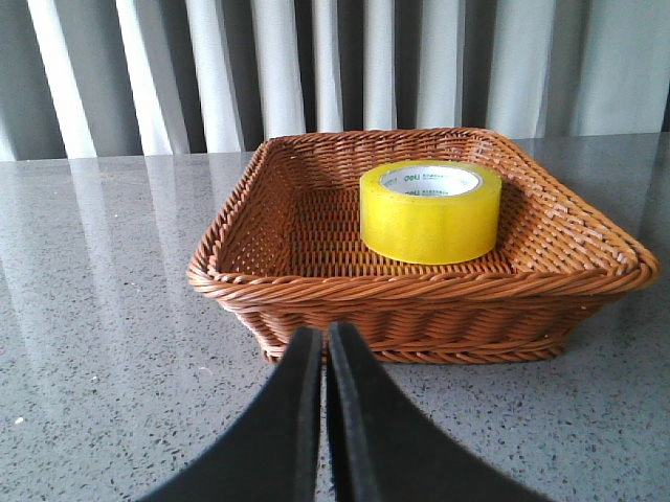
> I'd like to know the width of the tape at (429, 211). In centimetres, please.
10.5 centimetres
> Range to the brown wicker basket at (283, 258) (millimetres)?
400 millimetres
